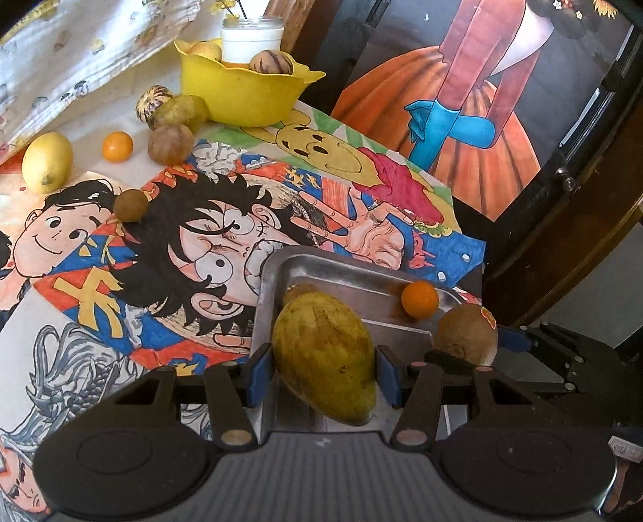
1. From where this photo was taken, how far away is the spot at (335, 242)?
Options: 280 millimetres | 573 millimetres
280 millimetres
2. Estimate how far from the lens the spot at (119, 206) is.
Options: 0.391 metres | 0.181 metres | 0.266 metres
0.181 metres
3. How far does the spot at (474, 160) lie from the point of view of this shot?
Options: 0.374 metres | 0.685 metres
0.685 metres
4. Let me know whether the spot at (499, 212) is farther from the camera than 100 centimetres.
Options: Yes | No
No
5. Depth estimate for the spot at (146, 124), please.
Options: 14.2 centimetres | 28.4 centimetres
28.4 centimetres
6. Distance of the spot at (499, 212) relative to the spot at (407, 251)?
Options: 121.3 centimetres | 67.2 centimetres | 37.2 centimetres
67.2 centimetres
